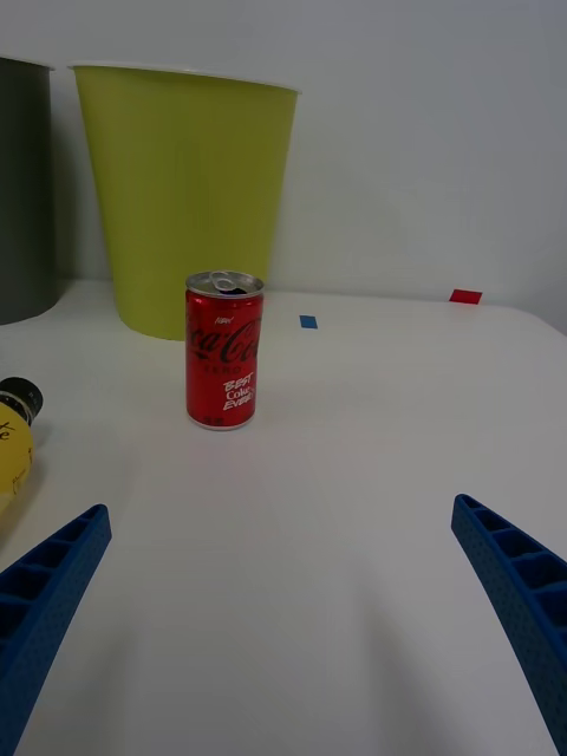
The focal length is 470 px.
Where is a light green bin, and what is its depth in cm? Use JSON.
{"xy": [182, 195], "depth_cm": 39.0}
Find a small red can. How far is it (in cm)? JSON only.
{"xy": [225, 350], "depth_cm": 30.3}
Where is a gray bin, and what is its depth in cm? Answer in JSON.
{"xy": [23, 190], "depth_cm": 42.6}
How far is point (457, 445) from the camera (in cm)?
35.1
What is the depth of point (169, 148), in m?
0.366
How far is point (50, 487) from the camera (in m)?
0.274
